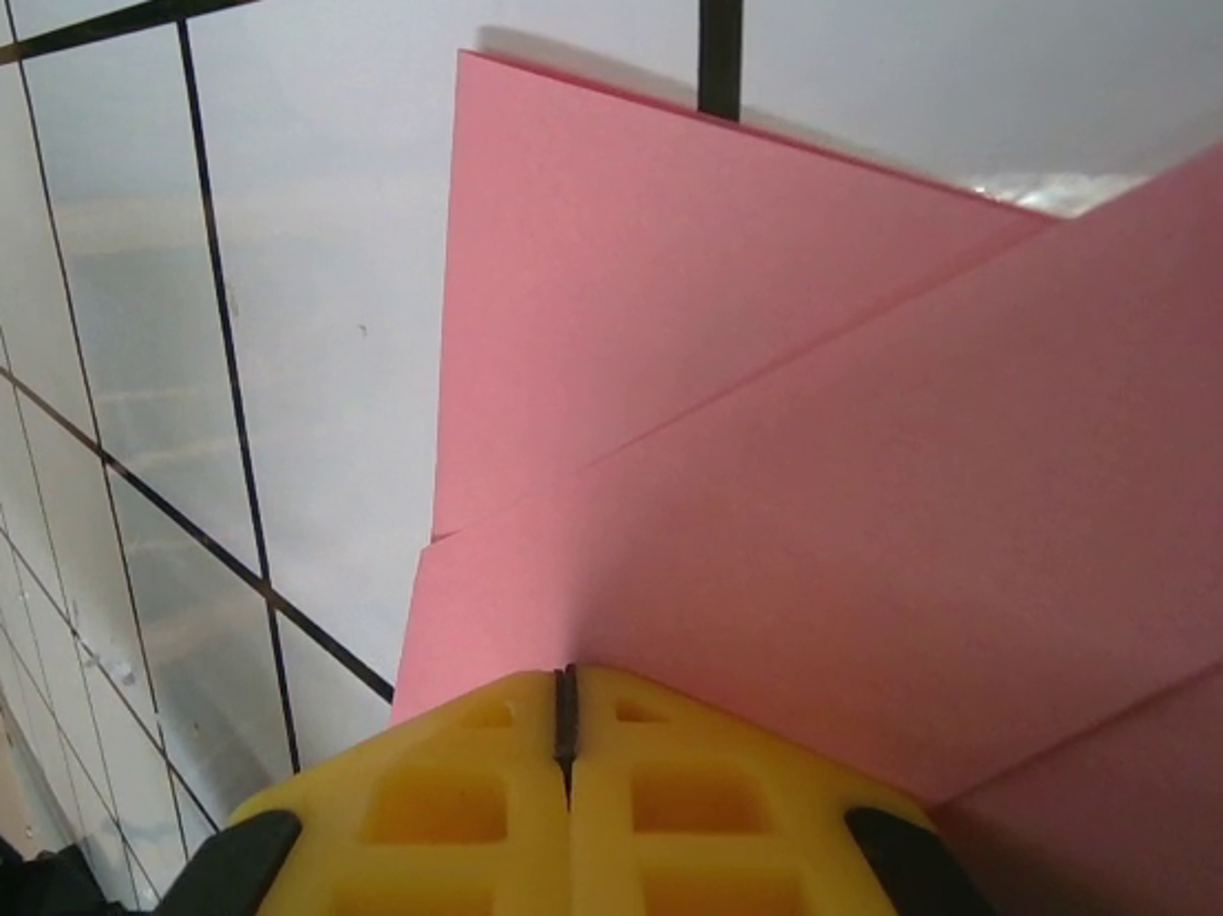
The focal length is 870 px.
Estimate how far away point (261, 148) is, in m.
0.121
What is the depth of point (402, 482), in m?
0.114
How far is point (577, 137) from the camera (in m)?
0.073
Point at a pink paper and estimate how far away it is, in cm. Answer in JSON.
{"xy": [941, 541], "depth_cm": 6.0}
